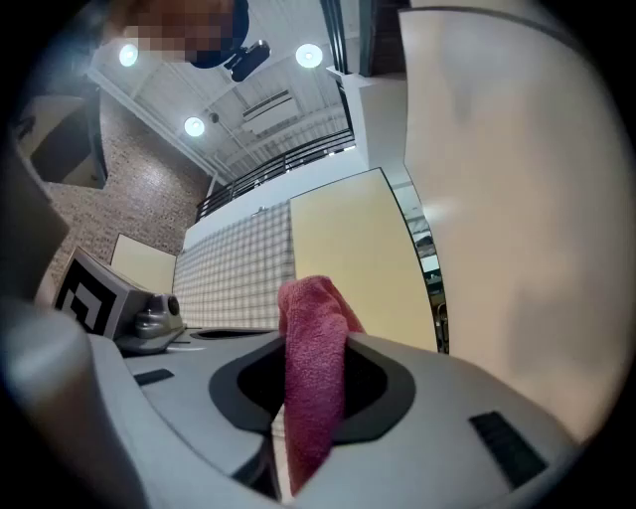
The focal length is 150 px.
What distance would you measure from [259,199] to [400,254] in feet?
6.61

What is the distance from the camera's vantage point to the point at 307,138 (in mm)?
3561

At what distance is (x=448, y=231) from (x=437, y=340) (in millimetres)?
501

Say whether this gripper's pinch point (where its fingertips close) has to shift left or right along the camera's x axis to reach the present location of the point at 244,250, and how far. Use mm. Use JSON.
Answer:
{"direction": "left", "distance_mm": 567}

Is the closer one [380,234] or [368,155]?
[380,234]

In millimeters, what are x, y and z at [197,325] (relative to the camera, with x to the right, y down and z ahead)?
(-1120, 667, 1079)

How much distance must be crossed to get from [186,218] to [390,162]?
4.24m

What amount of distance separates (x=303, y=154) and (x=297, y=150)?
20.6cm

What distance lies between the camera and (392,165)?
4.828 feet

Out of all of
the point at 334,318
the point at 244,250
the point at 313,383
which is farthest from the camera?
the point at 244,250

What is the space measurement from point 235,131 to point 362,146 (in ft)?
11.76

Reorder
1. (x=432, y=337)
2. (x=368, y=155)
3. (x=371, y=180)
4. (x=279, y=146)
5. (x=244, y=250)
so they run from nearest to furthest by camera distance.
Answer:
(x=432, y=337) < (x=371, y=180) < (x=244, y=250) < (x=368, y=155) < (x=279, y=146)

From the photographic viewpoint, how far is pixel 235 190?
2759 millimetres

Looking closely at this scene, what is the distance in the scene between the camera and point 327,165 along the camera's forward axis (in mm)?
1821

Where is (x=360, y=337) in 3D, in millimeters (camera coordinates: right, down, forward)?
(25, 51, 83)

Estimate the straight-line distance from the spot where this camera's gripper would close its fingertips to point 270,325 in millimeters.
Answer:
882

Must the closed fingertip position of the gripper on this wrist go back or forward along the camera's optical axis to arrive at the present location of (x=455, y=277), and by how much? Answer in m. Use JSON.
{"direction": "forward", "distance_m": 0.364}

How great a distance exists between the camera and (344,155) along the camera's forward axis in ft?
5.86

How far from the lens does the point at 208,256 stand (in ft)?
4.11

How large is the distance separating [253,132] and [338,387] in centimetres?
473.8

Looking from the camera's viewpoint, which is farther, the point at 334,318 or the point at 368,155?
the point at 368,155

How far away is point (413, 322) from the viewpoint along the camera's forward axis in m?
0.60

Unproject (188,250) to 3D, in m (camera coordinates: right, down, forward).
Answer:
(-1.567, -0.038, 1.469)

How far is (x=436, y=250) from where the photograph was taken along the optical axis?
630 mm

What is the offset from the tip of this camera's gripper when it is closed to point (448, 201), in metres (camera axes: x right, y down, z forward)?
(0.498, -0.250, 0.342)

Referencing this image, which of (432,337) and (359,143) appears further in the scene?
(359,143)

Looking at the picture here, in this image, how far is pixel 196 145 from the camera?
2903 millimetres
